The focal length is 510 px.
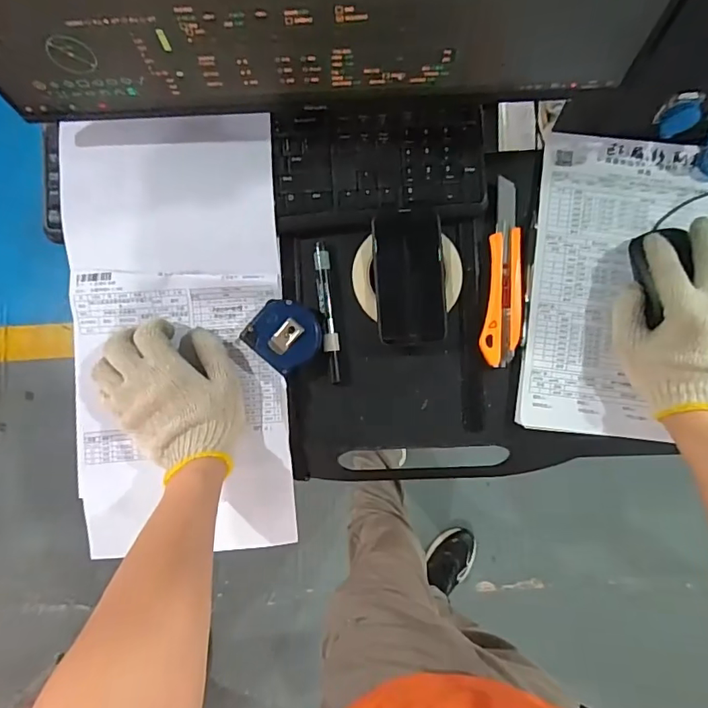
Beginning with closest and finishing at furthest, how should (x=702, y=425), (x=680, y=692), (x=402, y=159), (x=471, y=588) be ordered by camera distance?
(x=702, y=425), (x=402, y=159), (x=680, y=692), (x=471, y=588)

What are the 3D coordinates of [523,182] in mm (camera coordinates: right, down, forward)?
(172, -174, 516)

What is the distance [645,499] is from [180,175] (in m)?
1.280

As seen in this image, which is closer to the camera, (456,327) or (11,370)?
(456,327)

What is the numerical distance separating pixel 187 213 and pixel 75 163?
0.387 feet

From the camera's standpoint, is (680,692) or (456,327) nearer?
(456,327)

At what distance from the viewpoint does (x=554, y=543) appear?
4.501 ft

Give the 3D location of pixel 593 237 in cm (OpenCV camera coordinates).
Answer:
(24.1, -11.7, 51.1)

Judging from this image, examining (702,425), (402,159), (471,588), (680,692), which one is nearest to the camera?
(702,425)

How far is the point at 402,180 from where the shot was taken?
1.645ft

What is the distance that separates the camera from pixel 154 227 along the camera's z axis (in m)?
0.511

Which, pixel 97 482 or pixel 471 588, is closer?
pixel 97 482

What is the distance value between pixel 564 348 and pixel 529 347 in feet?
0.115

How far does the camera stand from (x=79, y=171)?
50.2cm

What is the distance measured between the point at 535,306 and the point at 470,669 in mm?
420

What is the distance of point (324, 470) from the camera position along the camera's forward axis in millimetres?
530

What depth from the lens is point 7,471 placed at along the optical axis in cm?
154.2

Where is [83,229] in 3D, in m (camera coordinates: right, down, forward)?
(-0.270, -0.125, 0.508)

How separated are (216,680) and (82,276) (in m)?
1.236

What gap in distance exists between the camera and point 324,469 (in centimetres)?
53.0

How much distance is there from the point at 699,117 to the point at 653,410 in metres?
0.272

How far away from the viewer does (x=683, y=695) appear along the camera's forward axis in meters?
1.095

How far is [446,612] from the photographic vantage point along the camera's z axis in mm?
1110
